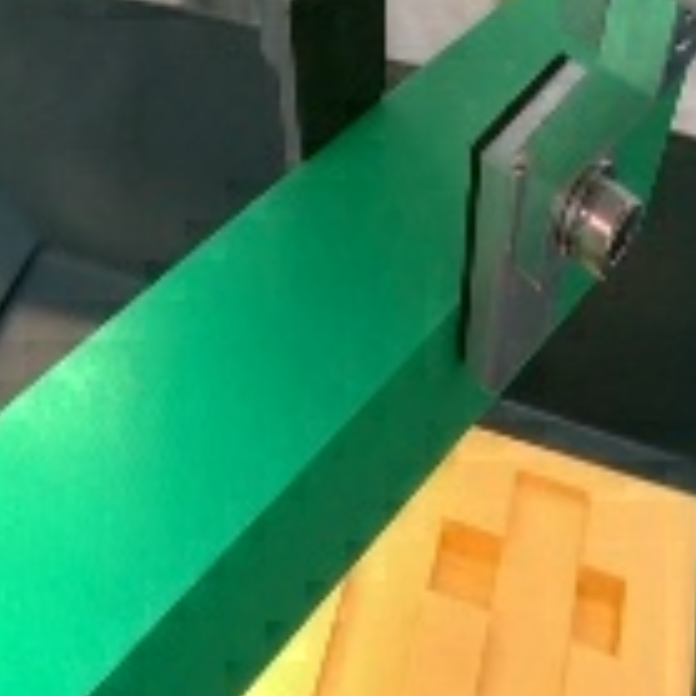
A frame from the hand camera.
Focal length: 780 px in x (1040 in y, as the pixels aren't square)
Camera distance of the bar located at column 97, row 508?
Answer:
104 mm
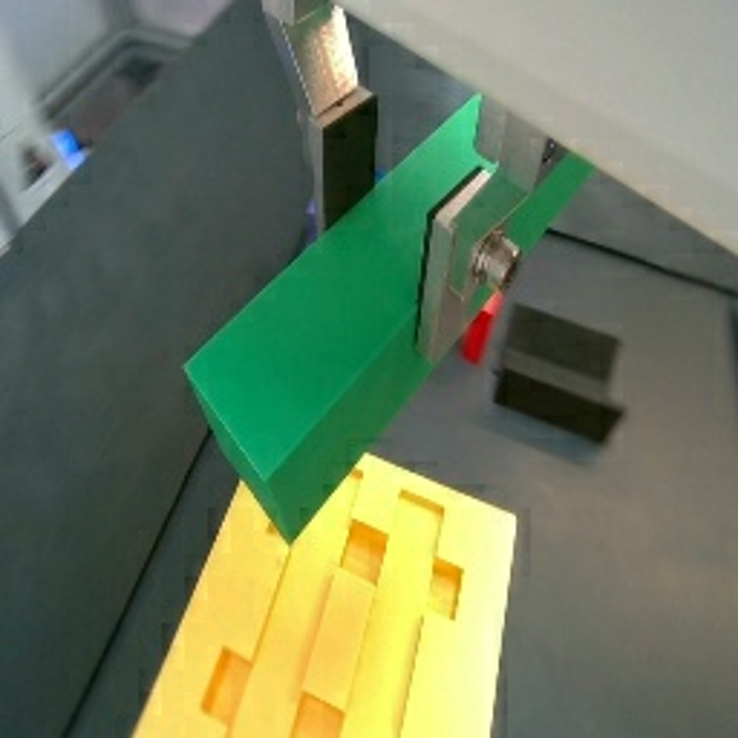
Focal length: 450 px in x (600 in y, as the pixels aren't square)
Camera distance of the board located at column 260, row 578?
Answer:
352 mm
